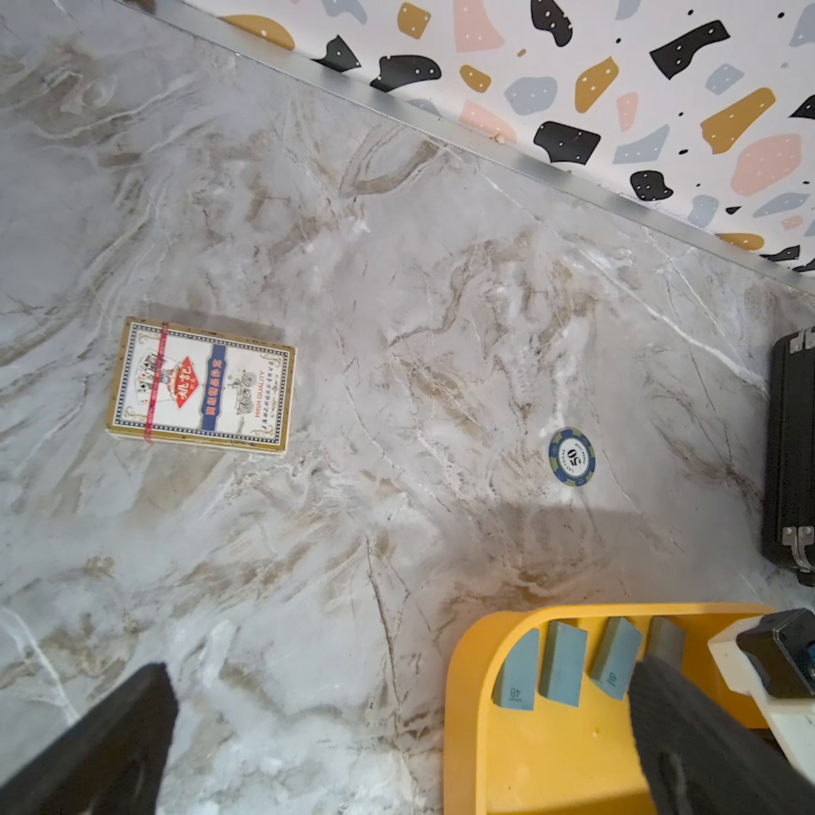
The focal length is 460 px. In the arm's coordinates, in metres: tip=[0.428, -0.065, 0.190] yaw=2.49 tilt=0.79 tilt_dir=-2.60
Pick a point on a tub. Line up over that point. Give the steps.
Tub: at (468, 704)
Where the gripper would land: (291, 600)
Offset right in the picture ≈ 0.086 m
Offset up in the picture ≈ -0.047 m
Picture right, in the arm's axes = (cos(yaw), sin(yaw)) = (cos(2.49), sin(2.49)) = (-0.795, 0.606)
Picture up, in the arm's axes = (-sin(yaw), cos(yaw)) = (-0.606, -0.795)
Move = offset right * picture right + offset up * picture up = 0.086 * (-0.795, 0.606) + (-0.047) * (-0.606, -0.795) = (-0.040, 0.089) m
New position = tip + move = (0.428, -0.065) + (-0.040, 0.089) = (0.388, 0.024) m
Distance to move = sqrt((-0.040)^2 + 0.089^2) = 0.098 m
Lined up before moving (within 0.02 m)? 0.098 >= 0.02, so no
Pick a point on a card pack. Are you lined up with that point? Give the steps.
Card pack: at (204, 385)
Where the gripper would land: (291, 600)
Offset right in the picture ≈ -0.055 m
Offset up in the picture ≈ 0.105 m
Picture right, in the arm's axes = (cos(yaw), sin(yaw)) = (cos(2.49), sin(2.49)) = (-0.795, 0.606)
Picture up, in the arm's axes = (-sin(yaw), cos(yaw)) = (-0.606, -0.795)
Move = offset right * picture right + offset up * picture up = -0.055 * (-0.795, 0.606) + 0.105 * (-0.606, -0.795) = (-0.020, -0.117) m
New position = tip + move = (0.428, -0.065) + (-0.020, -0.117) = (0.408, -0.182) m
Distance to move = sqrt((-0.020)^2 + (-0.117)^2) = 0.119 m
Lined up (within 0.02 m)? 0.119 >= 0.02, so no
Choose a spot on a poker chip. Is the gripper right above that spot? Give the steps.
Poker chip: at (570, 456)
Where the gripper would land: (291, 600)
Offset right in the picture ≈ 0.195 m
Offset up in the picture ≈ 0.086 m
Picture right, in the arm's axes = (cos(yaw), sin(yaw)) = (cos(2.49), sin(2.49)) = (-0.795, 0.606)
Picture up, in the arm's axes = (-sin(yaw), cos(yaw)) = (-0.606, -0.795)
Move = offset right * picture right + offset up * picture up = 0.195 * (-0.795, 0.606) + 0.086 * (-0.606, -0.795) = (-0.207, 0.050) m
New position = tip + move = (0.428, -0.065) + (-0.207, 0.050) = (0.221, -0.015) m
Distance to move = sqrt((-0.207)^2 + 0.050^2) = 0.213 m
Lined up (within 0.02 m)? 0.213 >= 0.02, so no
